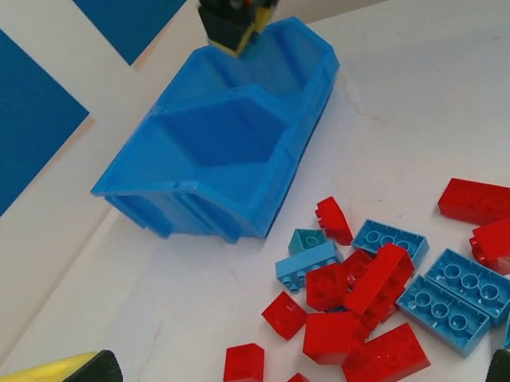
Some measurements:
Q1. Considering only the image's vertical axis, to reach the small bright red plastic brick at [243, 370], which way does the red lego at [505, 245] need to move?
A1. down

Q2. Which side of the image would the red lego at [505, 245] move toward on its way to the small bright red plastic brick at [243, 370], the left or the right?
A2. left

